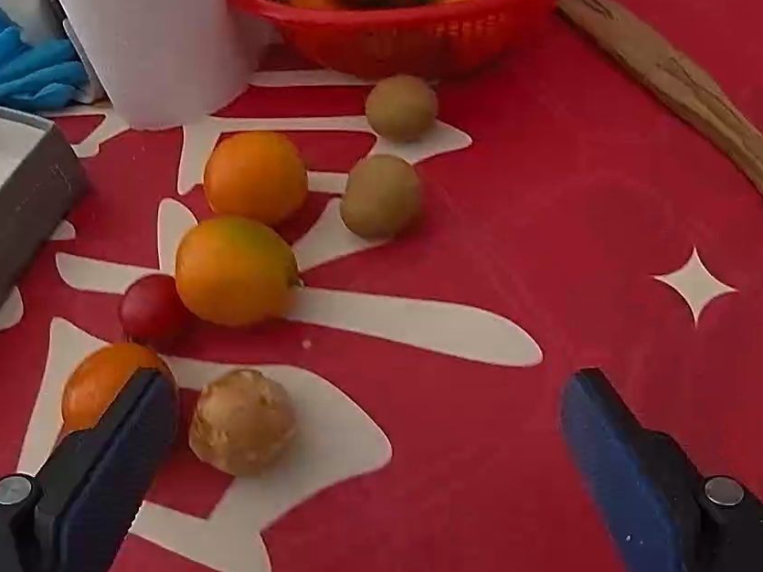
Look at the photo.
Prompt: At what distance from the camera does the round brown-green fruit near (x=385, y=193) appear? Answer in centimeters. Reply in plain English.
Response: The round brown-green fruit near (x=385, y=193) lies at roughly 17.4 cm from the camera.

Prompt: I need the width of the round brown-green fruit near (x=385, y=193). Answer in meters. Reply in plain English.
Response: Side to side, the width of the round brown-green fruit near (x=385, y=193) is about 0.024 m.

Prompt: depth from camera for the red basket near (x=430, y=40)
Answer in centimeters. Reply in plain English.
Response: Measured from the camera, the red basket near (x=430, y=40) is 20.3 cm away.

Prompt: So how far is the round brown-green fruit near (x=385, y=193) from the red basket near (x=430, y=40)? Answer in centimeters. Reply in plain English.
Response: The round brown-green fruit near (x=385, y=193) and the red basket near (x=430, y=40) are 6.8 cm apart.

